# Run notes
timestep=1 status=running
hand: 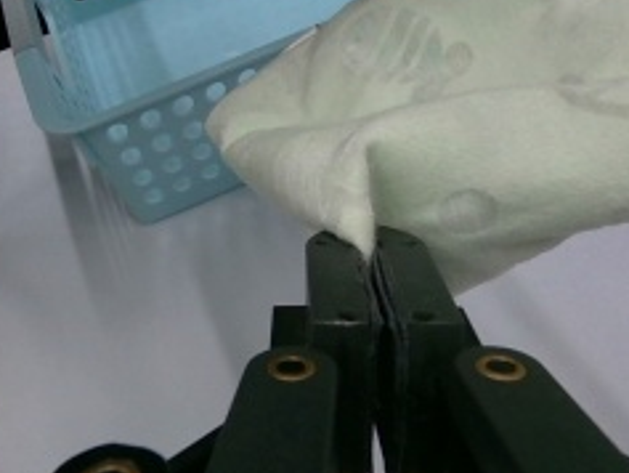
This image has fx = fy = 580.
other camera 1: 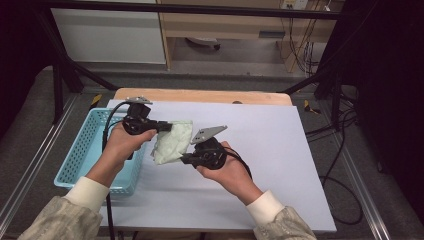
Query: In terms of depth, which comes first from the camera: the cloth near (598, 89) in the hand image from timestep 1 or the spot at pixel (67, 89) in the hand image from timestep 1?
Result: the cloth near (598, 89) in the hand image from timestep 1
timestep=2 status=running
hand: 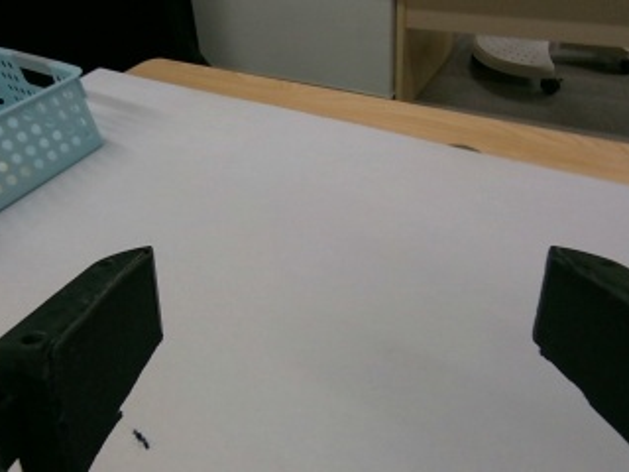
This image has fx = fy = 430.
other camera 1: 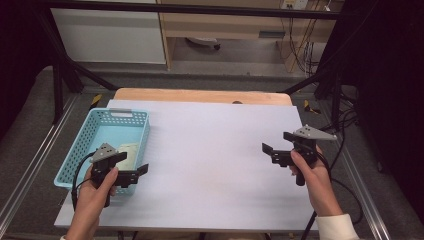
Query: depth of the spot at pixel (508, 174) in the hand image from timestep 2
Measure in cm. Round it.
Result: approx. 36 centimeters
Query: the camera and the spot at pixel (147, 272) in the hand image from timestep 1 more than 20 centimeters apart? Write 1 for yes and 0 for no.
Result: 1
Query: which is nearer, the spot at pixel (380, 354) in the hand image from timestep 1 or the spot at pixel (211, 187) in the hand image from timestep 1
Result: the spot at pixel (380, 354) in the hand image from timestep 1
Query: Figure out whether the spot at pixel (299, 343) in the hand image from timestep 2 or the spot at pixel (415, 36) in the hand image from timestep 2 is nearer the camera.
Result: the spot at pixel (299, 343) in the hand image from timestep 2
